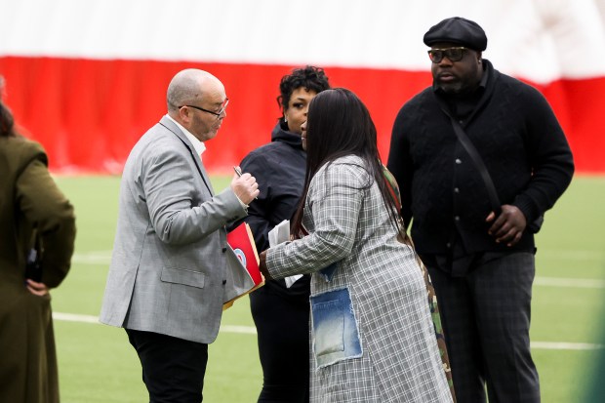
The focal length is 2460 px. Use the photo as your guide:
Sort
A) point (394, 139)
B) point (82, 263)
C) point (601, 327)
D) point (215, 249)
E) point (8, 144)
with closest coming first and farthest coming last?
point (601, 327) < point (8, 144) < point (215, 249) < point (394, 139) < point (82, 263)

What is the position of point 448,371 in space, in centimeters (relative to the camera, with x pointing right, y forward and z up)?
(66, 1120, -77)

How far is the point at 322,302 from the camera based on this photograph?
1093cm

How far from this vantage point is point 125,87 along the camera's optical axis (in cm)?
5716

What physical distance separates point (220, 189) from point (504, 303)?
34.9 metres

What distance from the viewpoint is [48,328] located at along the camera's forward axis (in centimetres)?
983

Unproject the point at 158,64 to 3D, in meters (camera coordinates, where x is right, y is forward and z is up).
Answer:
(-3.37, 57.62, 3.20)

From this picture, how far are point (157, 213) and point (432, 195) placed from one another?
2484mm

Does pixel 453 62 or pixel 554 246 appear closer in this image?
pixel 453 62

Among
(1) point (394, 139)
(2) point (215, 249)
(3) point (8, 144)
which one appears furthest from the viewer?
(1) point (394, 139)

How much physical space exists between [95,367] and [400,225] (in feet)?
27.0

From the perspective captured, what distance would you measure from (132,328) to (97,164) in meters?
46.0

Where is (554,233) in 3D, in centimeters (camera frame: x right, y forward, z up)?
(403, 3931, -51)

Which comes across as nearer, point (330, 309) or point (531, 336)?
point (330, 309)

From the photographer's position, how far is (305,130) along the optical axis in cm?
1142

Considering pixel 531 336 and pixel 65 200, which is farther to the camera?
pixel 531 336

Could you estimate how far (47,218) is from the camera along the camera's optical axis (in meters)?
9.30

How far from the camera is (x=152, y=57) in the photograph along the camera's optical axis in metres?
58.6

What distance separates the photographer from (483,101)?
12656mm

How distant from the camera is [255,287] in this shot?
11.4 metres

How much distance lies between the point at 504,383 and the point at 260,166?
5.55ft

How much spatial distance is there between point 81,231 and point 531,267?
2537cm

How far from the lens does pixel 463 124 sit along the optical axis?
1271 centimetres
